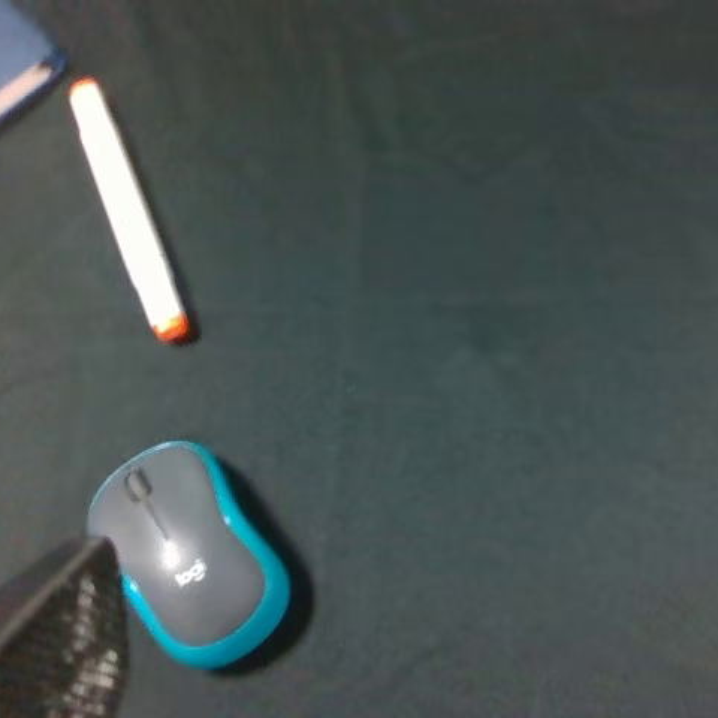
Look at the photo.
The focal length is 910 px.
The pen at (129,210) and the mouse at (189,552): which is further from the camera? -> pen
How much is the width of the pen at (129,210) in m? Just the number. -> 0.021
